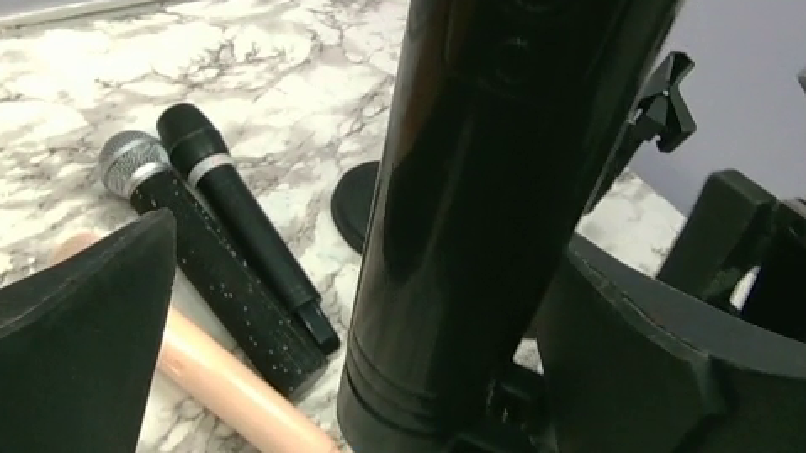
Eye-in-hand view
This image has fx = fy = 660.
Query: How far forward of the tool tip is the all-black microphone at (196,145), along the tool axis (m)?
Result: Looks like 0.250 m.
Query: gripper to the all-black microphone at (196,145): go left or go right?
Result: Pretty sure it's left.
